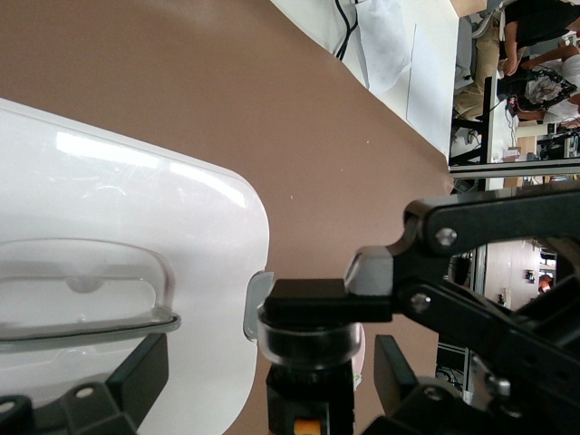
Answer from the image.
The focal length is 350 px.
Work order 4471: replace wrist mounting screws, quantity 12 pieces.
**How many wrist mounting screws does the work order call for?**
The work order calls for 12 pieces.

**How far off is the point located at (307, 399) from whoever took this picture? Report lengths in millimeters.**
Estimated at 149 millimetres.

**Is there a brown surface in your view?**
Yes, a brown surface stretches across the middle of the view.

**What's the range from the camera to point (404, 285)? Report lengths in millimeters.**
Somewhere near 136 millimetres.

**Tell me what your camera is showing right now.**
My camera shows a glossy white object with a handle on a brown surface, with black robotic parts in front and people in the background.

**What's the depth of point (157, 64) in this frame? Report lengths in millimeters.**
Approximately 404 millimetres.

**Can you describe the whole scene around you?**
A glossy white object with rounded corners and a handle sits on a brown surface, and black mechanical parts fill the lower part of the view. Beyond the surface is a white area with paper and dark cables on it. The room appears turned on its side, with people and equipment in the background.

